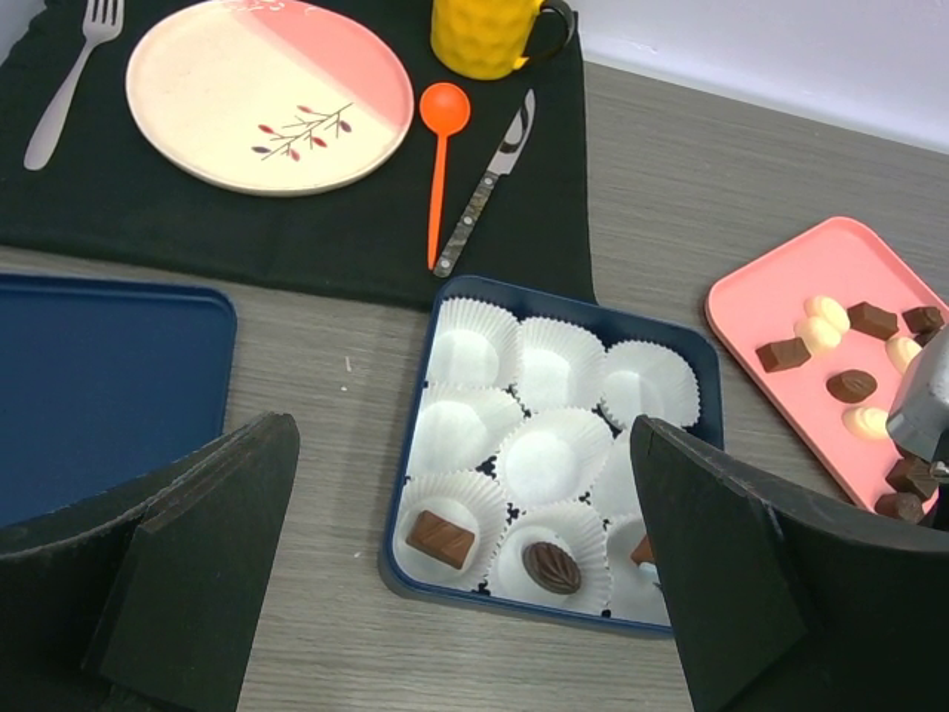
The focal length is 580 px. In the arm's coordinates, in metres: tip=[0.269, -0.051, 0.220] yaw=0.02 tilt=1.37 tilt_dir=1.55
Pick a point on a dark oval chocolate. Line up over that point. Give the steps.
Dark oval chocolate: at (555, 571)
Spot straight below the gripper: (392, 559)
Error right in the picture ~ 0.090 m
Error up in the picture ~ -0.006 m
Picture right, in the arm's axes = (cos(yaw), sin(yaw)) = (cos(0.02), sin(0.02)) = (1.000, 0.020)
Picture up, in the arm's axes = (-sin(yaw), cos(yaw)) = (-0.020, 1.000)
Move = error right * picture right + error up * picture up = 0.090 * (1.000, 0.020) + (-0.006) * (-0.020, 1.000) = (0.090, -0.004) m
New position = tip + move = (0.269, -0.051) + (0.090, -0.004) = (0.359, -0.055) m
Distance to move = sqrt(0.090**2 + (-0.004)**2) = 0.090 m
Already lined up (within 0.02 m)? 0.090 >= 0.02, so no
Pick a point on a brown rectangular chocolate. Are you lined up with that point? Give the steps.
Brown rectangular chocolate: at (436, 537)
Spot straight below the gripper: (392, 559)
Error right in the picture ~ 0.022 m
Error up in the picture ~ 0.011 m
Picture right, in the arm's axes = (cos(yaw), sin(yaw)) = (cos(0.02), sin(0.02)) = (1.000, 0.020)
Picture up, in the arm's axes = (-sin(yaw), cos(yaw)) = (-0.020, 1.000)
Move = error right * picture right + error up * picture up = 0.022 * (1.000, 0.020) + 0.011 * (-0.020, 1.000) = (0.022, 0.011) m
New position = tip + move = (0.269, -0.051) + (0.022, 0.011) = (0.291, -0.040) m
Distance to move = sqrt(0.022**2 + 0.011**2) = 0.025 m
Lined up (within 0.02 m)? 0.025 >= 0.02, so no
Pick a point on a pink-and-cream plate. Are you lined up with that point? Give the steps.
Pink-and-cream plate: at (269, 97)
Spot straight below the gripper: (392, 559)
Error right in the picture ~ -0.117 m
Error up in the picture ~ 0.330 m
Picture right, in the arm's axes = (cos(yaw), sin(yaw)) = (cos(0.02), sin(0.02)) = (1.000, 0.020)
Picture up, in the arm's axes = (-sin(yaw), cos(yaw)) = (-0.020, 1.000)
Move = error right * picture right + error up * picture up = -0.117 * (1.000, 0.020) + 0.330 * (-0.020, 1.000) = (-0.124, 0.328) m
New position = tip + move = (0.269, -0.051) + (-0.124, 0.328) = (0.145, 0.277) m
Distance to move = sqrt((-0.124)**2 + 0.328**2) = 0.351 m
Lined up (within 0.02 m)? 0.351 >= 0.02, so no
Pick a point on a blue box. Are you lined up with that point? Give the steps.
Blue box: at (614, 327)
Spot straight below the gripper: (392, 559)
Error right in the picture ~ 0.133 m
Error up in the picture ~ 0.145 m
Picture right, in the arm's axes = (cos(yaw), sin(yaw)) = (cos(0.02), sin(0.02)) = (1.000, 0.020)
Picture up, in the arm's axes = (-sin(yaw), cos(yaw)) = (-0.020, 1.000)
Move = error right * picture right + error up * picture up = 0.133 * (1.000, 0.020) + 0.145 * (-0.020, 1.000) = (0.130, 0.148) m
New position = tip + move = (0.269, -0.051) + (0.130, 0.148) = (0.399, 0.097) m
Distance to move = sqrt(0.130**2 + 0.148**2) = 0.197 m
Lined up (within 0.02 m)? 0.197 >= 0.02, so no
